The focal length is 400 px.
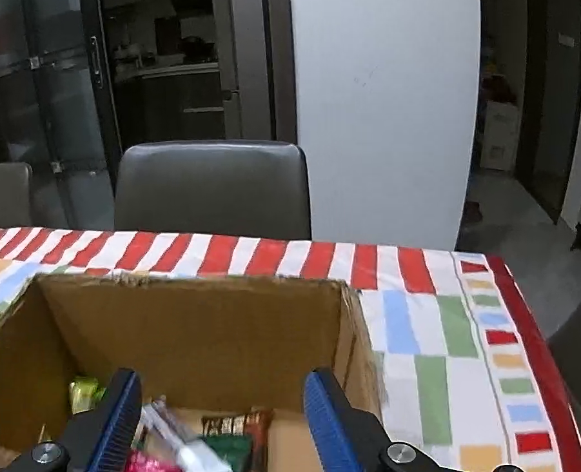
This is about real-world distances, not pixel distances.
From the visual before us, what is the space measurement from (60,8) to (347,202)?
1.386 meters

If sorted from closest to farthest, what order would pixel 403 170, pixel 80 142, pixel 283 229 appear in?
pixel 283 229 < pixel 403 170 < pixel 80 142

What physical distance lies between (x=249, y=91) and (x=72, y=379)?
4.387ft

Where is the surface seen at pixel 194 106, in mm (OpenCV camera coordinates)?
(-799, -1142, 3262)

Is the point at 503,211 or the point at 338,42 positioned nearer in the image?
the point at 338,42

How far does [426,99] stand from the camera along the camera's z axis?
117.7cm

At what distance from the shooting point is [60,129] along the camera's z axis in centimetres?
151.6

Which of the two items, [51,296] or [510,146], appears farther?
[510,146]

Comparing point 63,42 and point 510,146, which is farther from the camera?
point 510,146

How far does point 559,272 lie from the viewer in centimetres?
182.9

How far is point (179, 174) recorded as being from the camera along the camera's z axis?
0.717 m

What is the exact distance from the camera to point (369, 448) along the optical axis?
0.083 meters

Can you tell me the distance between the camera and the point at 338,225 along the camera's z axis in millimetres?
1436

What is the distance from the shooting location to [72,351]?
0.943 feet

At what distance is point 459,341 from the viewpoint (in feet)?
1.357

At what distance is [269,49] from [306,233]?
75.7 centimetres

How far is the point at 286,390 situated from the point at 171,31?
3723 millimetres

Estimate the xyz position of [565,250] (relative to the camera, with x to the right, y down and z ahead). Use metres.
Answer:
(1.721, 0.044, 2.033)

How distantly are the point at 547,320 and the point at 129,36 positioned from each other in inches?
153.79

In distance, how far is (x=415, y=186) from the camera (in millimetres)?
1325

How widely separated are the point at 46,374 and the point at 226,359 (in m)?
0.145

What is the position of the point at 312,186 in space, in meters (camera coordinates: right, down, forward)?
(0.078, -0.171, 1.380)

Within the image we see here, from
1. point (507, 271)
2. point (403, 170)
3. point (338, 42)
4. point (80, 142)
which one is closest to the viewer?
point (507, 271)
